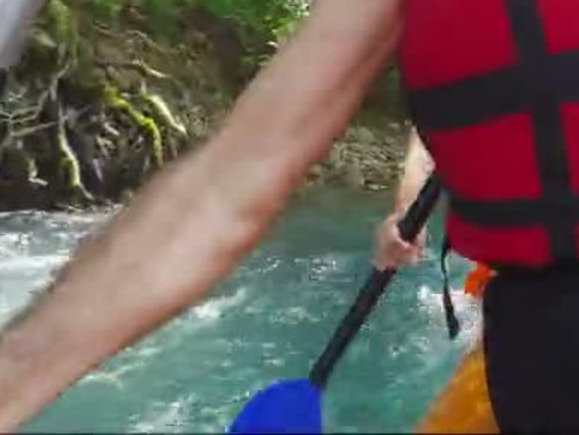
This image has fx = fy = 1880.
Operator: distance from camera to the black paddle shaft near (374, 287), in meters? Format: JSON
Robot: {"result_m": 2.885}
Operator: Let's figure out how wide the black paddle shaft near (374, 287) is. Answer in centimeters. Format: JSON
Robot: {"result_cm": 3.2}
